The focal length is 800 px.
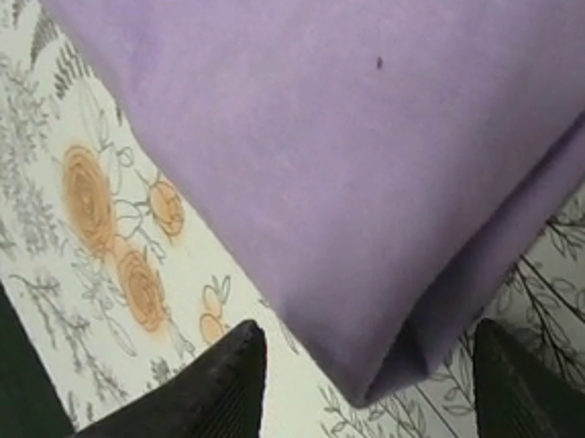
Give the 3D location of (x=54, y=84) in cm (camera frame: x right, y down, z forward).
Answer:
(-8.2, -4.7, 28.8)

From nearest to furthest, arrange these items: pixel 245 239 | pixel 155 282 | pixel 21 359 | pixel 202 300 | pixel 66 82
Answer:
pixel 245 239 → pixel 202 300 → pixel 155 282 → pixel 66 82 → pixel 21 359

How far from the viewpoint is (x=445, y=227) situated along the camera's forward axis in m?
0.123

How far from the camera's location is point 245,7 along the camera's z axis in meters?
0.154

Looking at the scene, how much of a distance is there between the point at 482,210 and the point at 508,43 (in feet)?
0.092

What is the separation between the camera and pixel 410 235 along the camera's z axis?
0.412ft

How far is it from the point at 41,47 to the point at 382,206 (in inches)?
7.82

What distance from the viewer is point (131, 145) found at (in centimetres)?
25.0

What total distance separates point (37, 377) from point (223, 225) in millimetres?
249

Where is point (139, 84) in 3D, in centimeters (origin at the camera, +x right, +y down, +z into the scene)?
(-3.4, -3.0, 18.3)

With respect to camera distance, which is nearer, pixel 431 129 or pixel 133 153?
pixel 431 129

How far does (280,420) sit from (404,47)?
0.128 m

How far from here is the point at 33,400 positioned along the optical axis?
39.1 cm

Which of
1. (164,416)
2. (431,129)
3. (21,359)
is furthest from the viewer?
(21,359)

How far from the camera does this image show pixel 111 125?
258mm

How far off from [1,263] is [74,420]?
8.3 cm

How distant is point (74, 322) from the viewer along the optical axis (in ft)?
1.065

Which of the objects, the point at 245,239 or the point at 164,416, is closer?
the point at 164,416

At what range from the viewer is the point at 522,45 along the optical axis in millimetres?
105

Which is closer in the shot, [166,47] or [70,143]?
[166,47]

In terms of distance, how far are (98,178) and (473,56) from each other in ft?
0.616

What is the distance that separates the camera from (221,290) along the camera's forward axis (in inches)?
8.89

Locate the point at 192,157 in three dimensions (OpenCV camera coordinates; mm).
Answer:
(-20, -13, 168)
